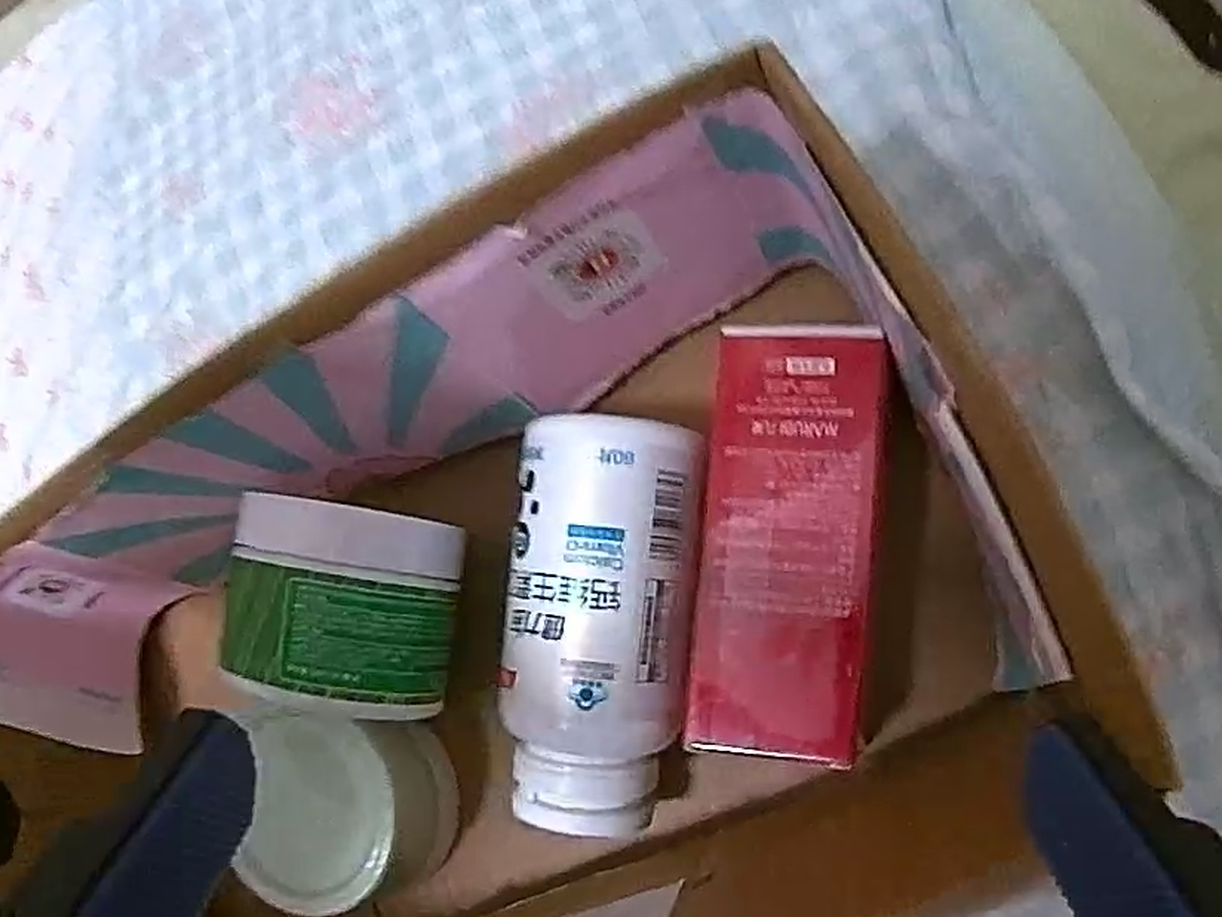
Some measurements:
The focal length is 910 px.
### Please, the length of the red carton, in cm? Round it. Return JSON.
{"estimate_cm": 10}

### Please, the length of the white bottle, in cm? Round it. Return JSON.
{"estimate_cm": 11}

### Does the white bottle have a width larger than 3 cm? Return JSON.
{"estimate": true}

